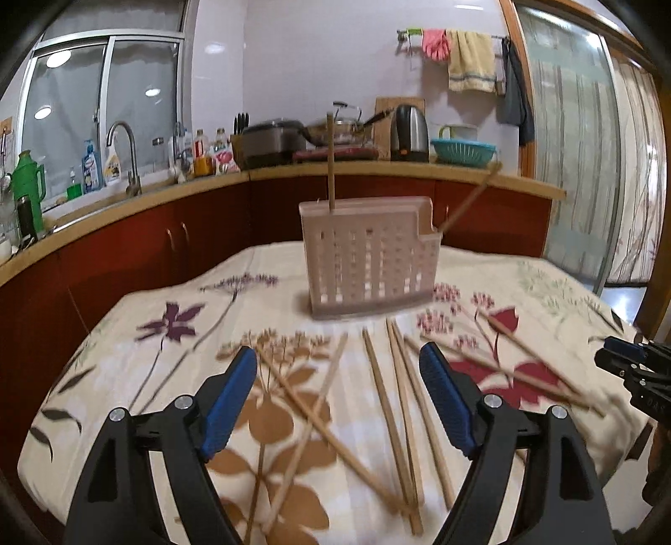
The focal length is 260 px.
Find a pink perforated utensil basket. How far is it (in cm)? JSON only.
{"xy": [371, 252], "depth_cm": 30.7}
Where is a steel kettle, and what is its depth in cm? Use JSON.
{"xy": [409, 138], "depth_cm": 77.4}
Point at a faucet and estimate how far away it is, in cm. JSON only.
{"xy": [133, 188], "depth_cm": 81.3}
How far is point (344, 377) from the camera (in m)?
0.254
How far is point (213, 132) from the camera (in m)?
1.096
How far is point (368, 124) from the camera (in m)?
0.844
